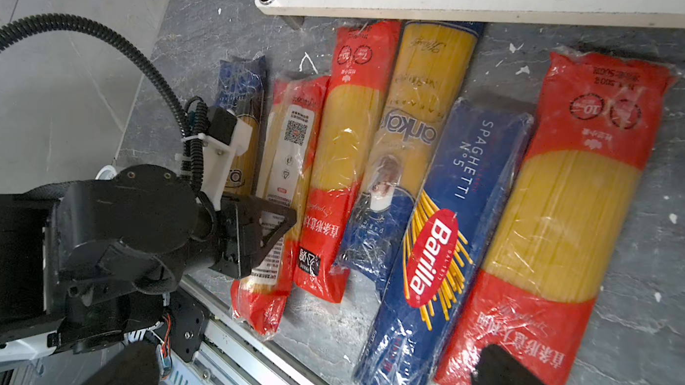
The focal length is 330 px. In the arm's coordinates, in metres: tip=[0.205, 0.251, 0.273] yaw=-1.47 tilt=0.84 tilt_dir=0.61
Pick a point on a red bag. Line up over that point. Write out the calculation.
Red bag: at (344, 139)
Spot straight below the gripper: (436, 288)
Error right in the image ≈ -0.084 m
Error up in the image ≈ 0.140 m
Image right, in the arm's axes = (cos(yaw), sin(yaw)) = (cos(-1.47), sin(-1.47)) = (0.101, -0.995)
Image up, in the arm's axes = (-sin(yaw), cos(yaw)) = (0.995, 0.101)
Move = error right × image right + error up × image up = -0.084 × (0.101, -0.995) + 0.140 × (0.995, 0.101) = (0.131, 0.098) m
Target = tip + move = (0.205, 0.251) + (0.131, 0.098) = (0.336, 0.349) m
Length of the move = √(0.131² + 0.098²) = 0.164 m
Lined up before moving (within 0.02 m)? 0.164 ≥ 0.02, so no
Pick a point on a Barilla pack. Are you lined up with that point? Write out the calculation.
Barilla pack: at (452, 231)
Spot straight below the gripper: (436, 288)
Error right in the image ≈ 0.016 m
Error up in the image ≈ 0.044 m
Image right, in the arm's axes = (cos(yaw), sin(yaw)) = (cos(-1.47), sin(-1.47)) = (0.101, -0.995)
Image up, in the arm's axes = (-sin(yaw), cos(yaw)) = (0.995, 0.101)
Move = error right × image right + error up × image up = 0.016 × (0.101, -0.995) + 0.044 × (0.995, 0.101) = (0.045, -0.011) m
Target = tip + move = (0.205, 0.251) + (0.045, -0.011) = (0.250, 0.240) m
Length of the move = √(0.045² + (-0.011)²) = 0.046 m
Lined up (within 0.02 m)? 0.046 ≥ 0.02, so no
